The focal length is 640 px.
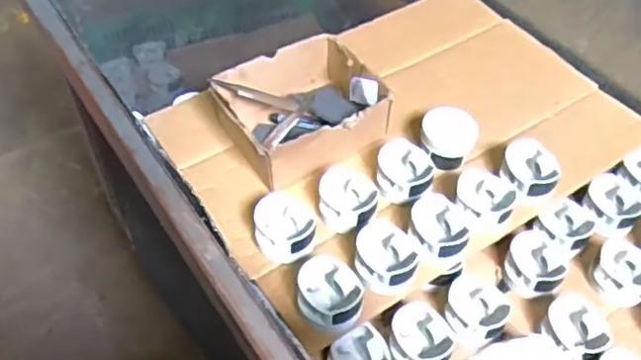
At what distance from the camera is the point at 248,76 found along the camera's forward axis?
902 mm

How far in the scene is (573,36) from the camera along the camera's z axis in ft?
3.364

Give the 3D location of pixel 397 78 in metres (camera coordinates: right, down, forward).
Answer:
(0.122, -0.161, 1.015)

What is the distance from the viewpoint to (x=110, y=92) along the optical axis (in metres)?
0.578

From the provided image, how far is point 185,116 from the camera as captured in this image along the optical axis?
0.975 meters

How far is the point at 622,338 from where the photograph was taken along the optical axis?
32.00 inches

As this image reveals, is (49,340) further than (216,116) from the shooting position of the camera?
Yes

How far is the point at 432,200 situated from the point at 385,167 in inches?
3.12

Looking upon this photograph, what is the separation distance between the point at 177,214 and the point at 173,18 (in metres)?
0.529

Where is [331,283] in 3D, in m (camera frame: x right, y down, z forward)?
(0.013, 0.122, 0.754)

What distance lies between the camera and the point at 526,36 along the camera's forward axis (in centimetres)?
106.4

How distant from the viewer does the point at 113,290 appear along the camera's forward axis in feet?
3.921

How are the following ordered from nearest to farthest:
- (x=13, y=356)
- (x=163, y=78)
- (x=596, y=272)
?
(x=596, y=272)
(x=13, y=356)
(x=163, y=78)

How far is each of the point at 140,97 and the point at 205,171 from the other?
2.037 ft

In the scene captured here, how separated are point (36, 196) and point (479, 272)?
0.921 m

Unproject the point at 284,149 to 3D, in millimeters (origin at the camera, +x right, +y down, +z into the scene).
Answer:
(-47, -39, 829)

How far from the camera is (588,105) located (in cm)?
97.7

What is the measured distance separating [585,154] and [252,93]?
1.615 ft

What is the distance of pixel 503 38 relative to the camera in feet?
3.500

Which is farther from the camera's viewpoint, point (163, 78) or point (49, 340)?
point (163, 78)

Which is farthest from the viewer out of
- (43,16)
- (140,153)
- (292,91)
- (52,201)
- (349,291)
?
(52,201)

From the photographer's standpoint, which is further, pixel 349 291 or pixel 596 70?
pixel 596 70

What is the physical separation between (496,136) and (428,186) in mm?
168
